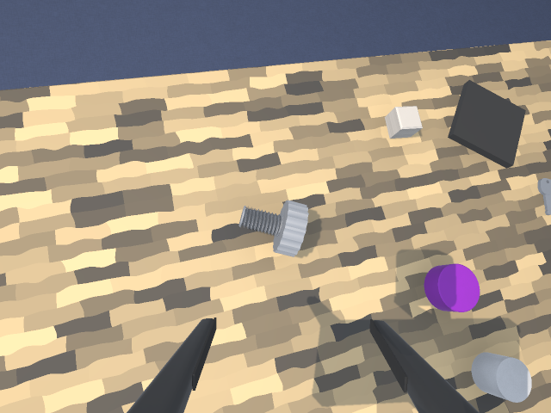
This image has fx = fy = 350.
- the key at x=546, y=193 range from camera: 401 millimeters.
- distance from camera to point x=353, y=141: 370 millimeters.
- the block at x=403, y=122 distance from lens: 358 millimeters.
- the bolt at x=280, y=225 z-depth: 298 millimeters.
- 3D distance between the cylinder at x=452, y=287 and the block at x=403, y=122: 170 millimeters.
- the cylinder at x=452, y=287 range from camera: 327 millimeters.
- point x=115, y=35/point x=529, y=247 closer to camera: Point x=529, y=247.
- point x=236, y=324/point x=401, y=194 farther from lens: Point x=401, y=194.
